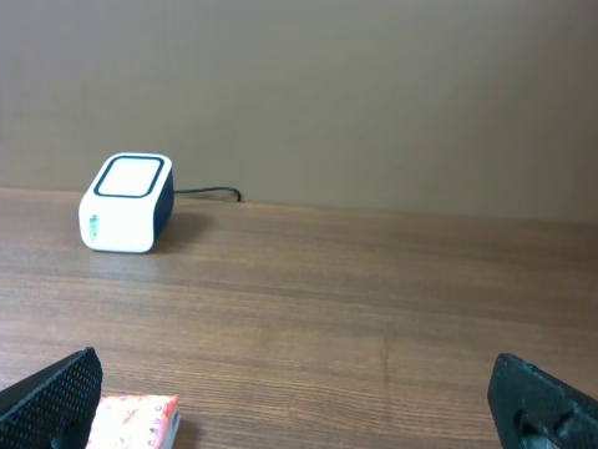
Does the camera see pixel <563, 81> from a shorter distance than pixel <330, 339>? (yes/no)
No.
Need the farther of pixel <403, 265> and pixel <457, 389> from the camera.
Pixel <403, 265>.
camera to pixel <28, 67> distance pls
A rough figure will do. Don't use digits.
Fifty-six centimetres.
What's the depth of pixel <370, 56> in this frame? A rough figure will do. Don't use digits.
Fifty-three centimetres.
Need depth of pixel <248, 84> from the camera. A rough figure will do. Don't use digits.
Fifty-six centimetres.
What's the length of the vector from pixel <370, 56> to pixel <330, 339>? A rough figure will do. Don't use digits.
Thirty-seven centimetres.
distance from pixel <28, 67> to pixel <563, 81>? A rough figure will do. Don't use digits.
Seventy-four centimetres.
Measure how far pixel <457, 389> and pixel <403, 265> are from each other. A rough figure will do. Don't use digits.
Eighteen centimetres.
